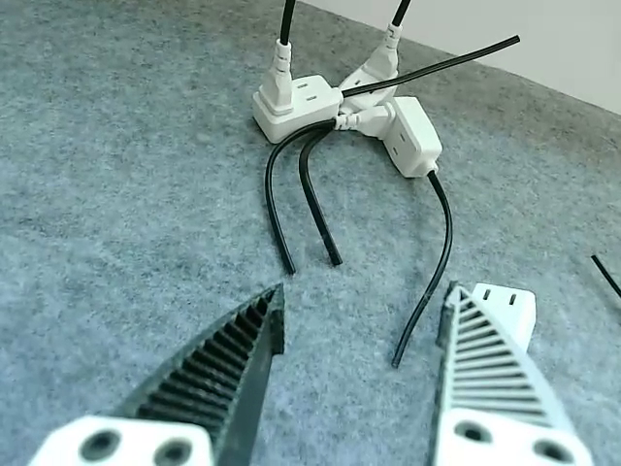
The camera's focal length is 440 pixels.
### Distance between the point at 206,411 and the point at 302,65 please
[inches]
about 11.6in

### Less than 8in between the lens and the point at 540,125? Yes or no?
no

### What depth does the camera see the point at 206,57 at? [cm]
about 32.7cm

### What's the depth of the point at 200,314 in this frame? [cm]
about 19.8cm

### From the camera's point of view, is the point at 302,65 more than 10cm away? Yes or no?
yes

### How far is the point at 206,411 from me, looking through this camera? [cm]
about 8.5cm

